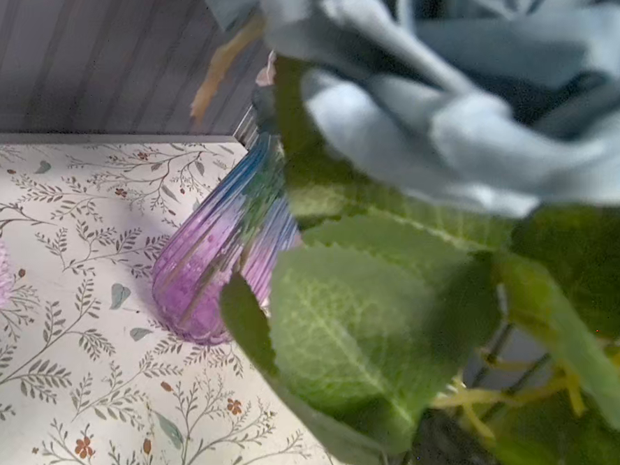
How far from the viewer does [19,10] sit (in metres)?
0.389

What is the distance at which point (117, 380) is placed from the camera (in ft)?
1.172

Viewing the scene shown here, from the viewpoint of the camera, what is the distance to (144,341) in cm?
40.0

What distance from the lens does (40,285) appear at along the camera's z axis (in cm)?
36.3

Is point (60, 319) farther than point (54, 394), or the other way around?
point (60, 319)

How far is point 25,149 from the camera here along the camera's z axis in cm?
45.0

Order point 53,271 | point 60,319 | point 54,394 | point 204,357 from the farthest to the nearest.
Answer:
1. point 204,357
2. point 53,271
3. point 60,319
4. point 54,394

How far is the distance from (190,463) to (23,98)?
39.4 cm

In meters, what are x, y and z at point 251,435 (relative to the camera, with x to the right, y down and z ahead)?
(-0.053, 0.155, 0.413)

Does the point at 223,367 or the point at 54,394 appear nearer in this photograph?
the point at 54,394

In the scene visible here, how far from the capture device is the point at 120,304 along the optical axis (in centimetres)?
40.7

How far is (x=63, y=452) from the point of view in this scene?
298 mm

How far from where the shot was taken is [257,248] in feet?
1.318

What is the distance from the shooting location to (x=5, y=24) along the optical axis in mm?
388

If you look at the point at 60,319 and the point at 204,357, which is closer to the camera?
the point at 60,319

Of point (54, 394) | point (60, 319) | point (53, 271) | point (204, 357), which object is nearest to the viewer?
point (54, 394)

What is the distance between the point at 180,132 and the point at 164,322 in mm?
382

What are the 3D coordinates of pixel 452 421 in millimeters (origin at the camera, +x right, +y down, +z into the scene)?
(24, 32, 103)

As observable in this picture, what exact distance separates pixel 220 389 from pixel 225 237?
126 millimetres

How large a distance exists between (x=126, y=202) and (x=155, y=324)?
0.152m

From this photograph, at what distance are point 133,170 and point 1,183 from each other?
175 millimetres

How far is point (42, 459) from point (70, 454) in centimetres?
1.9

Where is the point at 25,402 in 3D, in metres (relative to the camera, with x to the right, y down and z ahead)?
(-0.194, 0.111, 0.298)
